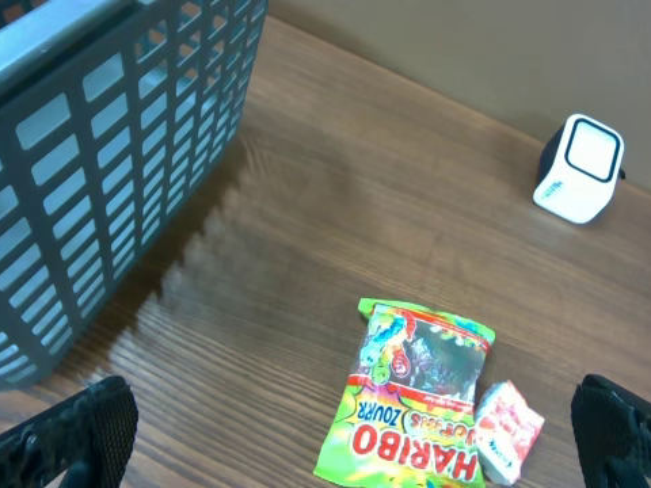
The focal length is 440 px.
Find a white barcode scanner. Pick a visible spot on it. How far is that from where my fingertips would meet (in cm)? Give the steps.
Where the fingertips would meet: at (352, 400), depth ≈ 9.5 cm
White barcode scanner: at (582, 153), depth ≈ 58.3 cm
Forward = object depth - fingertip depth = 58.3 - 9.5 = 48.8 cm
Right of the fingertips ≈ 30.1 cm
Down from the fingertips ≈ -15.5 cm
Total distance = √(forward² + right² + down²) = √(48.8² + 30.1² + (-15.5)²) = 59.4 cm
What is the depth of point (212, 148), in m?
0.409
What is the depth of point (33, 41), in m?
0.146
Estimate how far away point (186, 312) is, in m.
0.389
